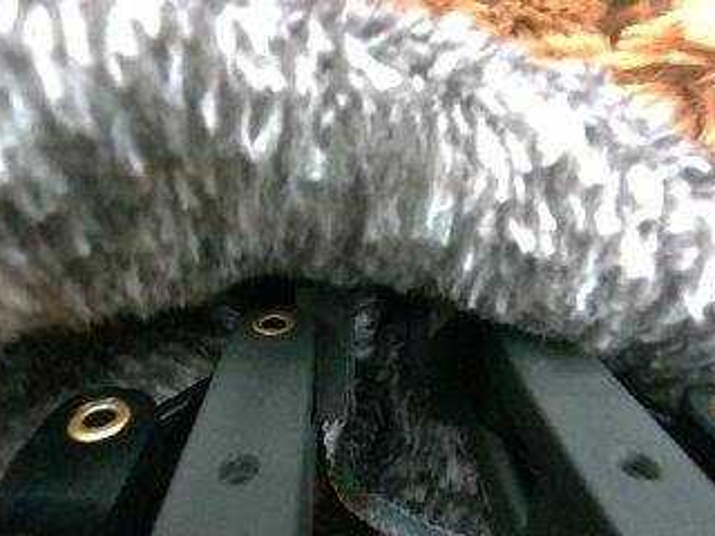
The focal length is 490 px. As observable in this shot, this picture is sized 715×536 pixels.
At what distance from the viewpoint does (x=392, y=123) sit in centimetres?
6.6

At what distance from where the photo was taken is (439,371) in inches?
3.43

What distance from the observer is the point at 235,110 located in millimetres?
64

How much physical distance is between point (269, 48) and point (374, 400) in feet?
0.230

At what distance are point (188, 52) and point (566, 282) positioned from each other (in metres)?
0.060

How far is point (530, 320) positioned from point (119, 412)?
5.8 cm

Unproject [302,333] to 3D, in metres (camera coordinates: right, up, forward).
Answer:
(-0.009, -0.010, 0.075)

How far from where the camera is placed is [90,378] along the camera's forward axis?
0.085m

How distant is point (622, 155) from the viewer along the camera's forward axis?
72 millimetres

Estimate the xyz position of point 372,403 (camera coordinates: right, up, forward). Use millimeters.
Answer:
(3, -28, 102)

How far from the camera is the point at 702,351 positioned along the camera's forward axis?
0.231ft

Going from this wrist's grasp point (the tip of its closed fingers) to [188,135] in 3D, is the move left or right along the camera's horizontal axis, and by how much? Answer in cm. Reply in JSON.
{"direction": "left", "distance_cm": 2.9}

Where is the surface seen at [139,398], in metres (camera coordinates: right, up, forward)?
(-0.029, -0.017, 0.063)

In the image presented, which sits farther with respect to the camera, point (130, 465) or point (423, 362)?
point (423, 362)

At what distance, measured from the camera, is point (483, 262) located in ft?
0.228

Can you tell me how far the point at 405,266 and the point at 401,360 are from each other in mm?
33

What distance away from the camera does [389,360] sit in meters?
0.100

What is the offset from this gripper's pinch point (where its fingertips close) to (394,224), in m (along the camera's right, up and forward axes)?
(-0.001, 0.008, -0.043)

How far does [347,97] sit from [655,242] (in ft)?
0.155

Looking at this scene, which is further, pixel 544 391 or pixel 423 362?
pixel 423 362

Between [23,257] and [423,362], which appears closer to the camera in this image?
[23,257]

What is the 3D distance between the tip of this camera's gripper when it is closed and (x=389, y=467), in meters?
0.041

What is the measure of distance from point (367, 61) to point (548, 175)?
30 millimetres

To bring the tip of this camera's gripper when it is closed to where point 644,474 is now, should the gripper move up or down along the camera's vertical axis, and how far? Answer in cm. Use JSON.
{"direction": "down", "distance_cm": 2.1}

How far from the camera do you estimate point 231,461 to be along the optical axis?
53 mm
